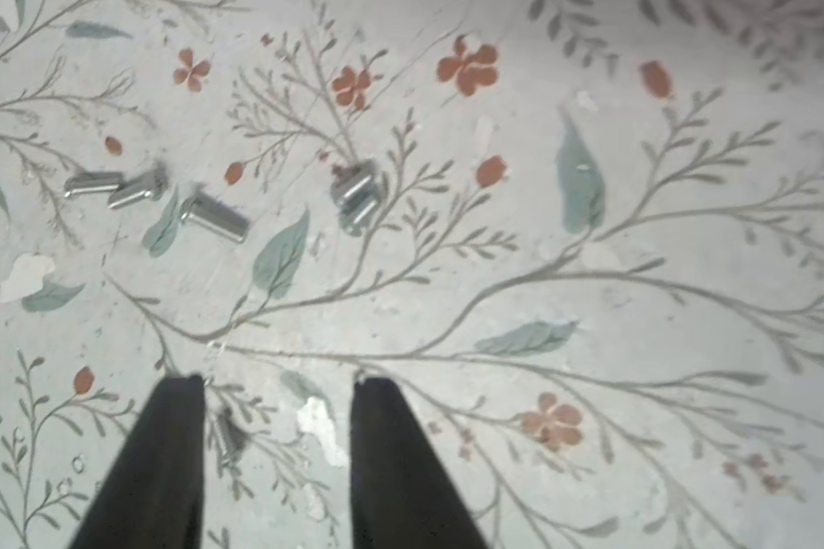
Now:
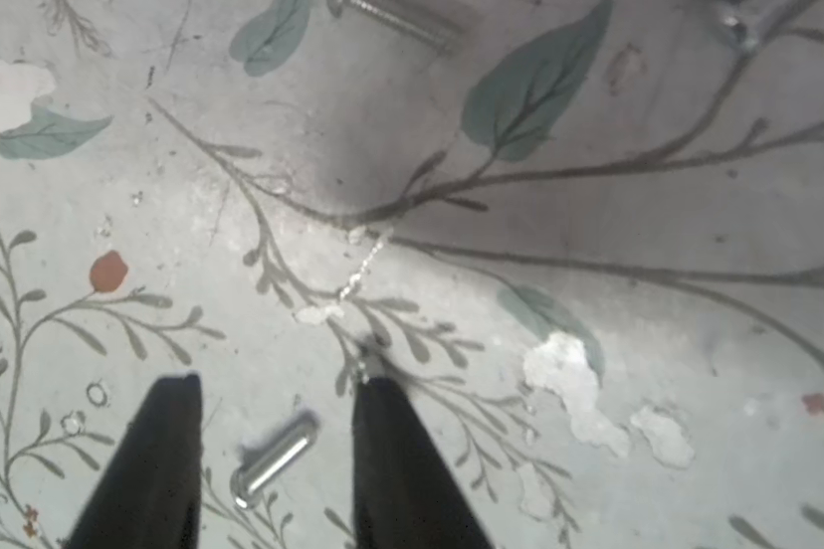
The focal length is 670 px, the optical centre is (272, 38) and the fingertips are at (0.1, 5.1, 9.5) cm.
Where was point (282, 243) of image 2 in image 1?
[173, 354]
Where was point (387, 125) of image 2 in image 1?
[218, 282]
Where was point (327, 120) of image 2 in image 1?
[190, 281]
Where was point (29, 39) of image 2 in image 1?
[42, 241]
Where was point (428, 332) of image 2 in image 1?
[250, 403]
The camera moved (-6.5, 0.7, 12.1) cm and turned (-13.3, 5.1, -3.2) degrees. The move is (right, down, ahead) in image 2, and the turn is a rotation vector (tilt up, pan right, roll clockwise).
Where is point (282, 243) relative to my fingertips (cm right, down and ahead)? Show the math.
Same point in image 1: (173, 354)
Lens distortion: small
Without the rotation = (173, 354) rotated by (13.3, -5.1, 3.2) degrees = (108, 176)
Parallax in x = 108 - 282 = -174 px
Pixels from centre = 108 - 272 = -164 px
Depth = (focal length · move right - pixels from centre · move ahead) / parallax = (670 · (-6.5) - (-164) · 12.1) / (-174) = (-4355 - (-1984.4)) / (-174) = -2370.6 / (-174) = 13.6 cm
Right of the camera ≈ 0.2 cm
Down from the camera ≈ 3.9 cm
From the fingertips = (right, down, depth) - fingertips = (0.2, 3.9, 13.6) - (0.1, 5.1, 9.5) = (0.1, -1.2, 4.1) cm
Between the fingers? no
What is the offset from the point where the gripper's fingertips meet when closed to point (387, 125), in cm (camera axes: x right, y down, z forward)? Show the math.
Same point in image 1: (218, 282)
Lens distortion: small
Without the rotation = (218, 282) rotated by (13.3, -5.1, 3.2) degrees = (153, 114)
Parallax in x = 153 - 387 = -234 px
Pixels from centre = 153 - 272 = -119 px
Depth = (focal length · move right - pixels from centre · move ahead) / parallax = (670 · (-6.5) - (-119) · 12.1) / (-234) = (-4355 - (-1439.9)) / (-234) = -2915.1 / (-234) = 12.5 cm
Right of the camera = (x - centre x) · depth / focal length = (387 - 272) · 12.5 / 670 = 2.1 cm
Down from the camera = (y - centre y) · depth / focal length = (125 - 38) · 12.5 / 670 = 1.6 cm
From the fingertips = (right, down, depth) - fingertips = (2.1, 1.6, 12.5) - (0.1, 5.1, 9.5) = (2.0, -3.5, 3.0) cm
Between the fingers? no
